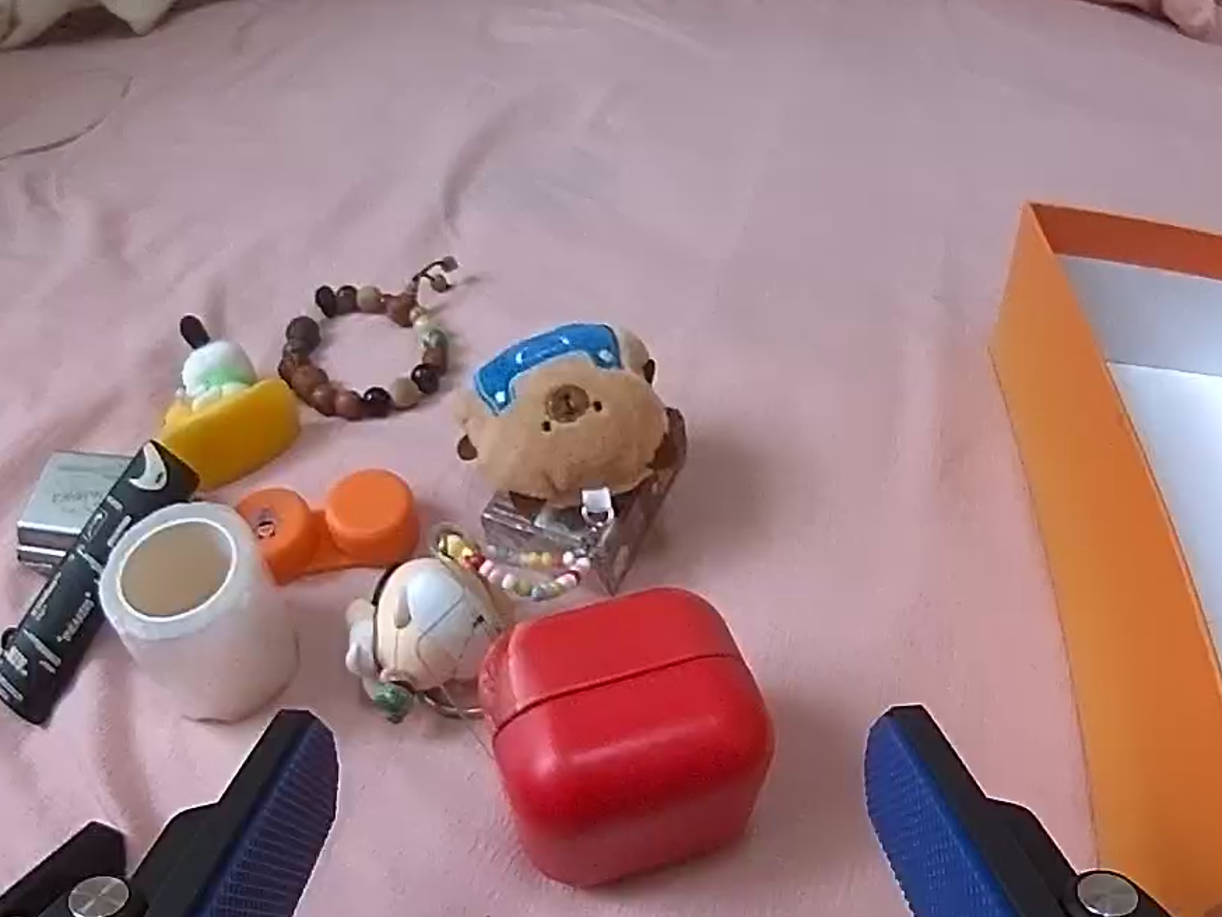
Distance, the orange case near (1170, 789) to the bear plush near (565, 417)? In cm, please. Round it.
Straight-line distance, the orange case near (1170, 789) to the bear plush near (565, 417): 17 cm.
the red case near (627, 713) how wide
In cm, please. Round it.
To fit around the red case near (627, 713), the fingers should spread 5 cm.
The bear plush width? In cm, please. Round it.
The bear plush has a width of 5 cm.
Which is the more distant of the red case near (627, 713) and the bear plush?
In this photo, of the red case near (627, 713) and the bear plush, the more distant one is the bear plush.
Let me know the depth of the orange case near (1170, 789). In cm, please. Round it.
Relative to the camera, the orange case near (1170, 789) sits at a depth of 14 cm.
